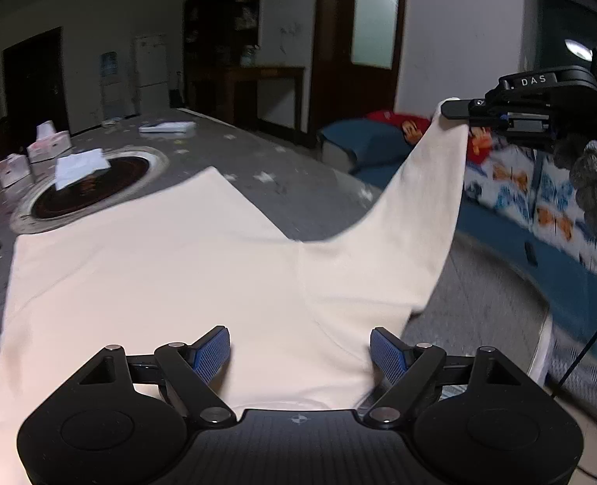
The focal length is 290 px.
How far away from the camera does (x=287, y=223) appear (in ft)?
0.96

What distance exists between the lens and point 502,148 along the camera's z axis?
1114 mm

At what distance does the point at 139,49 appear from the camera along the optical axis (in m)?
3.04

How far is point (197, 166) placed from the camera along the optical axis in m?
0.42

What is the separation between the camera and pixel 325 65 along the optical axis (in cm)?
215.6

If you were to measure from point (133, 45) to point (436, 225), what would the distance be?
4.76 meters

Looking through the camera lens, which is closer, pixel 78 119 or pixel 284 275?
pixel 284 275

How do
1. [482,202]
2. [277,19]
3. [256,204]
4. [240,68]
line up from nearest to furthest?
[256,204] < [482,202] < [240,68] < [277,19]

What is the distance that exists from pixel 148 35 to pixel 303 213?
4.61m

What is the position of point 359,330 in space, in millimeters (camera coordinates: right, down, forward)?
(38, 55, 174)

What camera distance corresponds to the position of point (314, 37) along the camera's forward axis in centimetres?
199.8

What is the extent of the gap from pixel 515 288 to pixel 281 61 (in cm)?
282.1

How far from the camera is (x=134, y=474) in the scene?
0.03 meters

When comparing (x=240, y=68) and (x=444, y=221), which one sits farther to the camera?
(x=240, y=68)

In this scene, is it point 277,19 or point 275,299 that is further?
point 277,19

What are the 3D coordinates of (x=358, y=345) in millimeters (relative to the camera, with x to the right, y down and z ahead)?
(36, 62, 165)

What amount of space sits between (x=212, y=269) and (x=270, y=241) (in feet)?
0.19

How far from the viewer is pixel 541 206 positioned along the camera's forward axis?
1.01 meters

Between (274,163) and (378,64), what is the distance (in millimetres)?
2125

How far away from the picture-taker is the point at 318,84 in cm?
223.3

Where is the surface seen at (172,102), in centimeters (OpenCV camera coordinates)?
(-195.1, -220.1, 384.7)

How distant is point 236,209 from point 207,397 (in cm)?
24.3

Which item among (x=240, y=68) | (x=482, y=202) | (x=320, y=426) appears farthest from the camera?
(x=240, y=68)
